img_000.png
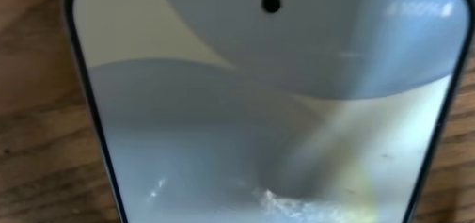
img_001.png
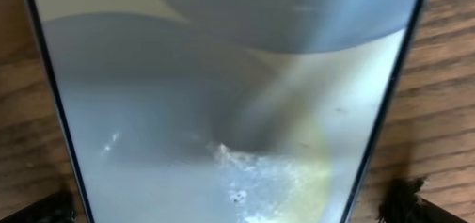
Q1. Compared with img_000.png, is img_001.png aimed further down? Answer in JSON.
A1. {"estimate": "yes"}

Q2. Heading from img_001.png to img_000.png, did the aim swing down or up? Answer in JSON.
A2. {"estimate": "up"}

